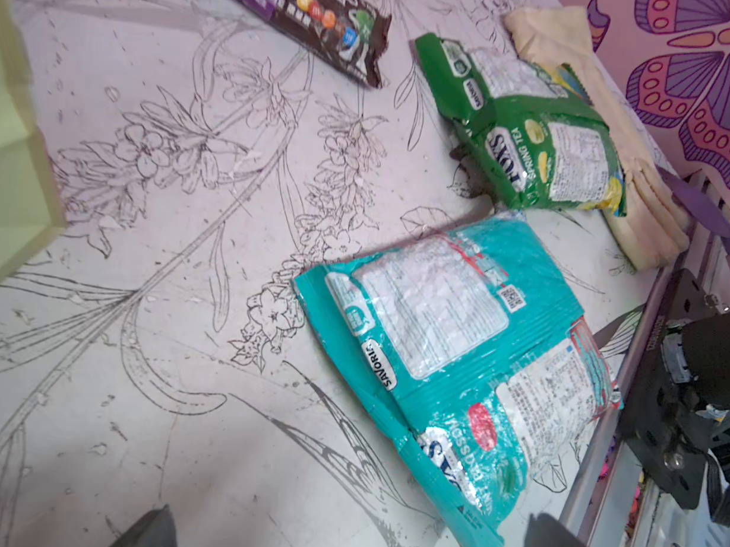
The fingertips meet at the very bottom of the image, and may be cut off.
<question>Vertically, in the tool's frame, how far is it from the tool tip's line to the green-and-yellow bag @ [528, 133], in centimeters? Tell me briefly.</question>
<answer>A correction of 7 cm up.</answer>
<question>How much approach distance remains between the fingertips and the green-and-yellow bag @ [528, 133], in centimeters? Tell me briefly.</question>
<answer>21 cm along the approach axis.</answer>
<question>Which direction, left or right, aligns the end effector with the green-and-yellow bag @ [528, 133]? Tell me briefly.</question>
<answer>right</answer>
